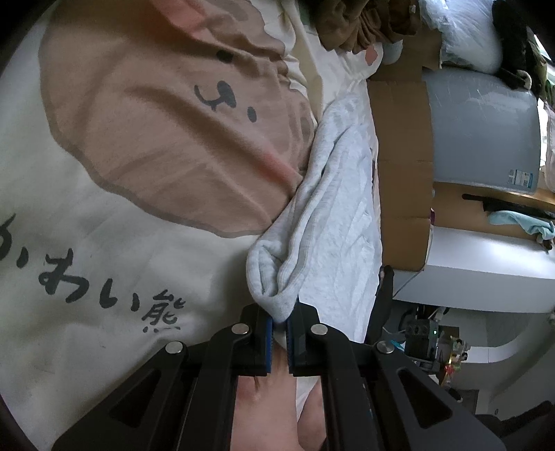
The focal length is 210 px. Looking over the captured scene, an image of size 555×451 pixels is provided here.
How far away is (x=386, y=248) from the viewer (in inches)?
29.55

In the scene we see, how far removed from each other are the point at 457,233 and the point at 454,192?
0.209 meters

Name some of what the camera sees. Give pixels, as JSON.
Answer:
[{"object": "grey panel", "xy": [482, 132]}, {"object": "light grey sweatshirt", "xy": [332, 226]}, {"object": "white shelf", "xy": [486, 263]}]

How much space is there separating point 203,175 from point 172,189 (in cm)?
1.8

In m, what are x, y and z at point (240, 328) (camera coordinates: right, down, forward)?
(-0.017, 0.042, 0.084)

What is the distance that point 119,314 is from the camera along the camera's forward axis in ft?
0.213

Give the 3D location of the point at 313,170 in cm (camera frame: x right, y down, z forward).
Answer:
(2.9, -5.3, 18.2)

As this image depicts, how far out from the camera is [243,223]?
0.126 meters

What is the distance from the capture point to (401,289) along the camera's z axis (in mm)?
804

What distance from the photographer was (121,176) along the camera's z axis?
0.062 metres

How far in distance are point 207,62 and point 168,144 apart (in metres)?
0.051

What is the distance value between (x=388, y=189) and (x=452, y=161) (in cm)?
28.2

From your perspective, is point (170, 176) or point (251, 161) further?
point (251, 161)

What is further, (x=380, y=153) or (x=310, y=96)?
(x=380, y=153)

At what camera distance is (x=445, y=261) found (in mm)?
678

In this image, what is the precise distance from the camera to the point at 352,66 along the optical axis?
0.961 ft

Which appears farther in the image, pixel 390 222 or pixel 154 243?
pixel 390 222

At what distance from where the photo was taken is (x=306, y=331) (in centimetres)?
8.2
